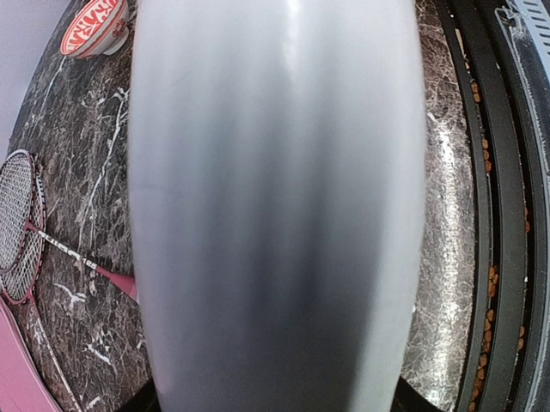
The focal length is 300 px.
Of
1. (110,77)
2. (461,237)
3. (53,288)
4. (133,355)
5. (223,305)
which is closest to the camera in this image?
(223,305)

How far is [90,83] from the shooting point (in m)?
0.332

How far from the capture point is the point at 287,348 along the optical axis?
5.0 cm

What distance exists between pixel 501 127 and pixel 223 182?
218mm

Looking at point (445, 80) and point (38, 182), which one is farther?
point (38, 182)

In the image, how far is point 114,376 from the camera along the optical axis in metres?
0.231

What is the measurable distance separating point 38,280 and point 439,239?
440 millimetres

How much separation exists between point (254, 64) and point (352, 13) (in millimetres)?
19

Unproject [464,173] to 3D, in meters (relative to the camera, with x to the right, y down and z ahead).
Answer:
(0.133, -0.022, 0.167)

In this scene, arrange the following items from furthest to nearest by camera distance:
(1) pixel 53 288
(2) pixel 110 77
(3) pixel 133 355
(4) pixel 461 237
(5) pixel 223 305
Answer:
(2) pixel 110 77, (1) pixel 53 288, (3) pixel 133 355, (4) pixel 461 237, (5) pixel 223 305

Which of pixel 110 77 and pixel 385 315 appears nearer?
pixel 385 315

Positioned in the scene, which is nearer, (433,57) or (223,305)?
(223,305)

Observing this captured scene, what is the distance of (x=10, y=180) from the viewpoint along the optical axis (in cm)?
37.2

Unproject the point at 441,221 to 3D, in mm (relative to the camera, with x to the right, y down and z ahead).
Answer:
(113, 9, 168)

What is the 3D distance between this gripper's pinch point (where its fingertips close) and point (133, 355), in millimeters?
201

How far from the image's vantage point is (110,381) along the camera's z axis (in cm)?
23.2

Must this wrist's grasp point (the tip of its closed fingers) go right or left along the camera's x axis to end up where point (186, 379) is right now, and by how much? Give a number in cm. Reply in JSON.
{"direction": "left", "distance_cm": 1.9}

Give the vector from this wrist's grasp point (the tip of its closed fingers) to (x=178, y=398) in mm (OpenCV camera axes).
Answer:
(-22, -12, -39)

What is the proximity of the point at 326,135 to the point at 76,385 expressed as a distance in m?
0.376

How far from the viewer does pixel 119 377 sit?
0.751 feet

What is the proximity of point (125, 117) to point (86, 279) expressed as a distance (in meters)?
0.179

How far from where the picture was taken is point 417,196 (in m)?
0.049

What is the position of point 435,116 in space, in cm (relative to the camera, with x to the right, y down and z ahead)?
(12.0, -6.5, 18.1)

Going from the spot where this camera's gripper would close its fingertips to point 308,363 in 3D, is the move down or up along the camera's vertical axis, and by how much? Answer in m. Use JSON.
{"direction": "up", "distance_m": 0.025}

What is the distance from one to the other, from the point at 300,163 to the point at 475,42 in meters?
0.250

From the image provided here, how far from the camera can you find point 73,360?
254mm

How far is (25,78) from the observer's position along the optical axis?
0.453m
